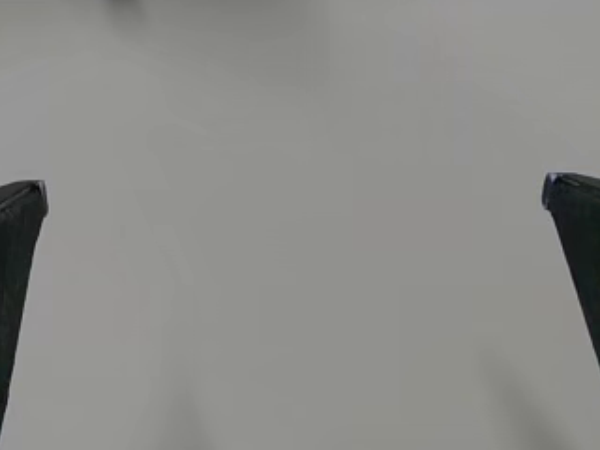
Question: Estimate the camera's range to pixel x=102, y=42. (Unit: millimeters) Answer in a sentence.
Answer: Pixel x=102, y=42 has a depth from the camera of 257 mm.

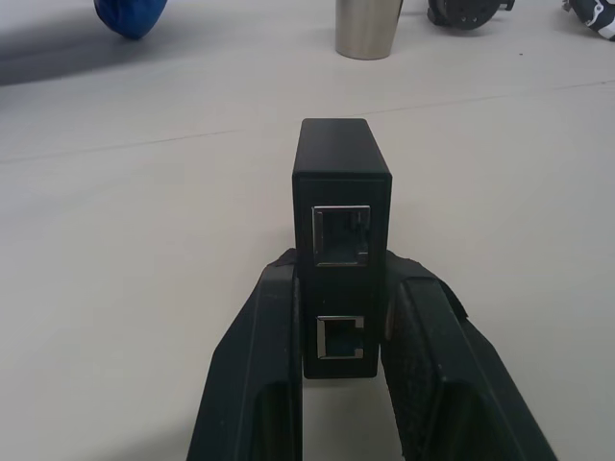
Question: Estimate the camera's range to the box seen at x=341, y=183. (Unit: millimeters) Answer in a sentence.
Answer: The box seen at x=341, y=183 has a depth from the camera of 77 mm.

